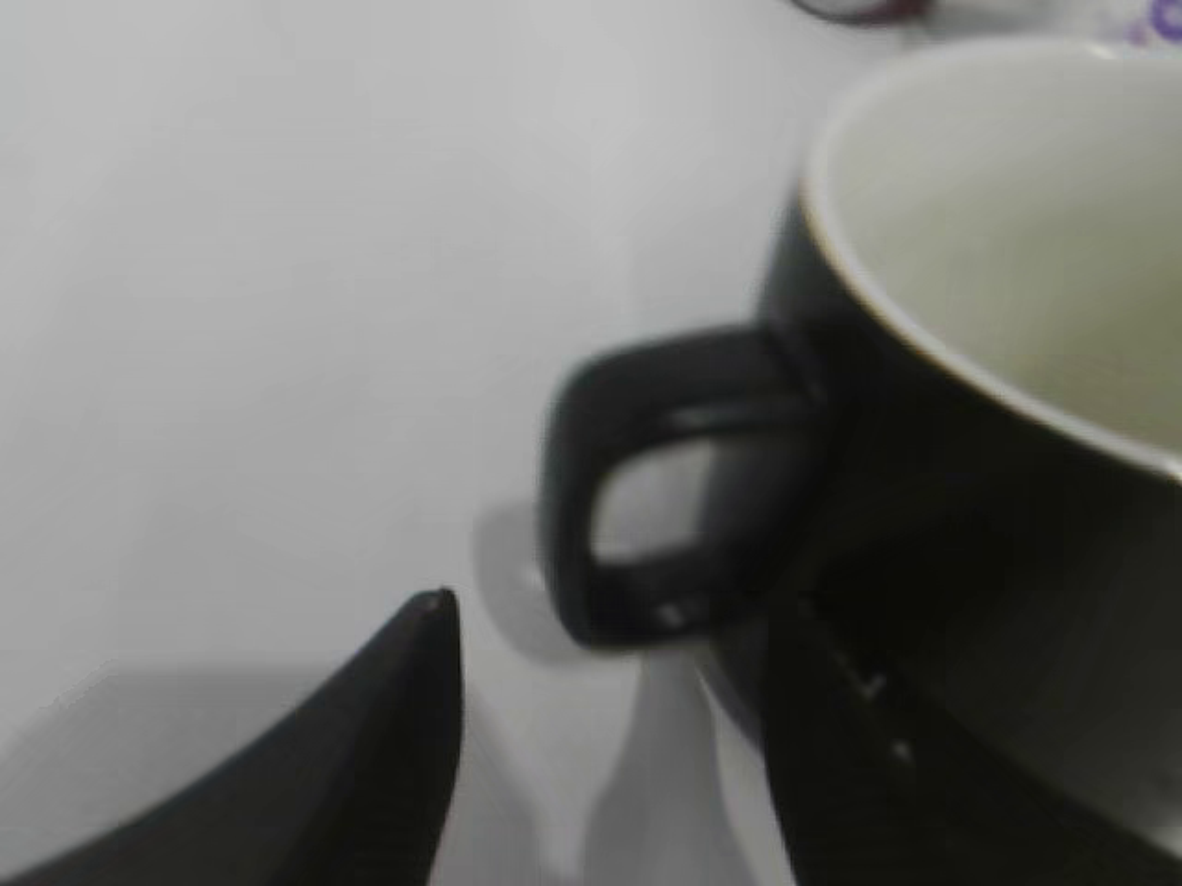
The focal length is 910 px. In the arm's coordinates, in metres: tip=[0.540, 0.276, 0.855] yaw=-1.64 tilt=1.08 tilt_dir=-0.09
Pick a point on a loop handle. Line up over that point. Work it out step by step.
Loop handle: pixel (639, 490)
Going straight down, the gripper lands at: (602, 752)
Gap right in the image ≈ 0.007 m
Gap up in the image ≈ 0.051 m
Image right, in the arm's axes = (cos(yaw), sin(yaw)) = (cos(-1.64), sin(-1.64)) = (-0.069, -0.998)
Image up, in the arm's axes = (-sin(yaw), cos(yaw)) = (0.998, -0.069)
Move = gap right × image right + gap up × image up = 0.007 × (-0.069, -0.998) + 0.051 × (0.998, -0.069) = (0.050, -0.011) m
Goal = tip + move = (0.540, 0.276) + (0.050, -0.011) = (0.590, 0.265) m
Length of the move = √(0.050² + (-0.011)²) = 0.051 m
Lined up already (within 0.02 m)? 0.051 ≥ 0.02, so no
